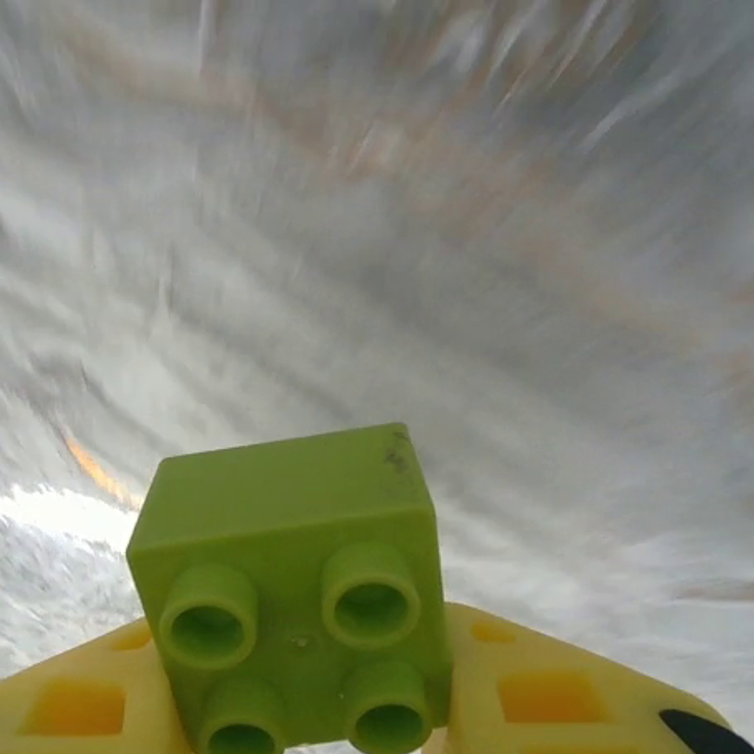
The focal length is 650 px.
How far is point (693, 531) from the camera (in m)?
0.132
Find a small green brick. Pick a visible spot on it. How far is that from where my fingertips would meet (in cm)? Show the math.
Where the fingertips would meet: pixel (314, 643), depth ≈ 9.3 cm
Small green brick: pixel (284, 562), depth ≈ 6.8 cm
Forward = object depth − fingertip depth = 6.8 − 9.3 = -2.5 cm
Right of the fingertips ≈ -0.3 cm
Down from the fingertips ≈ -1.8 cm
Total distance = √(forward² + right² + down²) = √((-2.5)² + (-0.3)² + (-1.8)²) = 3.1 cm
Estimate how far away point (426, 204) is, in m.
0.122
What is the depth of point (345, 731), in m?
0.071
